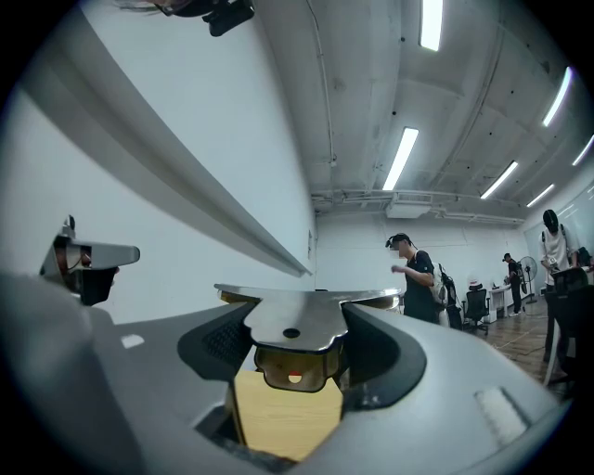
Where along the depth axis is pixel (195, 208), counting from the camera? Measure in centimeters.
Somewhere near 53.0 centimeters.
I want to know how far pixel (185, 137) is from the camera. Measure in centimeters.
30.3 centimeters from the camera.
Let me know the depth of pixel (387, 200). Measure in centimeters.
I'd estimate 278.0 centimeters.
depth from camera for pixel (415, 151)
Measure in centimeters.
It's roughly 180.6 centimeters from the lens.
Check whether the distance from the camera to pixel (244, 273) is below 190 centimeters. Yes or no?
yes
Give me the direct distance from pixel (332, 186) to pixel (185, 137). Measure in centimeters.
Straight line: 264.4 centimeters.
